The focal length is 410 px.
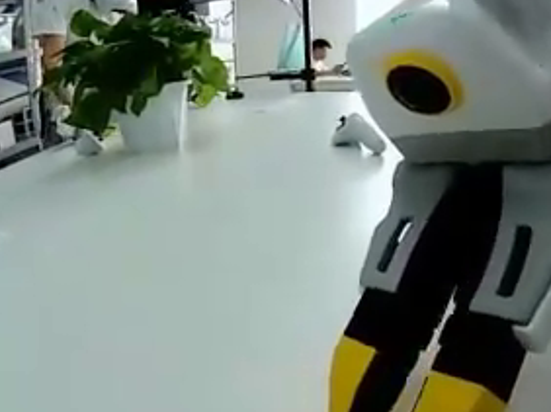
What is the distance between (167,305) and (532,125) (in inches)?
8.90

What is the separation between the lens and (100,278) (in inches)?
11.80

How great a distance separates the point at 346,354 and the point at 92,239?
31.2cm

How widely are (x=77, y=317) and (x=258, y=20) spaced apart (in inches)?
232.34

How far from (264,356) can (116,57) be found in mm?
651

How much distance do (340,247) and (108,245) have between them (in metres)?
0.211

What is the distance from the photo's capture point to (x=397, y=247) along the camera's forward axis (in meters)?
0.162

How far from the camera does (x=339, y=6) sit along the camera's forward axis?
5267mm

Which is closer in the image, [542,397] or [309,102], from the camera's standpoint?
[542,397]

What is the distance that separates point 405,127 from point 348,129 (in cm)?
51.4

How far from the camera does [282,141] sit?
742 millimetres

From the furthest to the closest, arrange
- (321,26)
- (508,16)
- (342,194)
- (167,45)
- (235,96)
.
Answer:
(321,26), (235,96), (167,45), (342,194), (508,16)

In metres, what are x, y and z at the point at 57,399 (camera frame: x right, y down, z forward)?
(-0.117, 0.092, 0.175)

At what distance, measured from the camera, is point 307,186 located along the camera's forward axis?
47.4cm

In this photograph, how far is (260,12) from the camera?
545.7cm

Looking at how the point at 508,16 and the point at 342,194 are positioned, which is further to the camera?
the point at 342,194

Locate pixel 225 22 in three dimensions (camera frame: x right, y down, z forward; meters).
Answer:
(-0.651, -2.236, 4.635)

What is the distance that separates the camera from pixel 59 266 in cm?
32.8

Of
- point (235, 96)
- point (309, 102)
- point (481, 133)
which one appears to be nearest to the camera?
point (481, 133)

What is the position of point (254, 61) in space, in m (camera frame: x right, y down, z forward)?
(-0.334, -2.057, 5.611)

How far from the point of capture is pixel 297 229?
35.3 cm

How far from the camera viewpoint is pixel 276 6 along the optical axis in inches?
212.03

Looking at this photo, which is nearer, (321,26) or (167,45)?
(167,45)
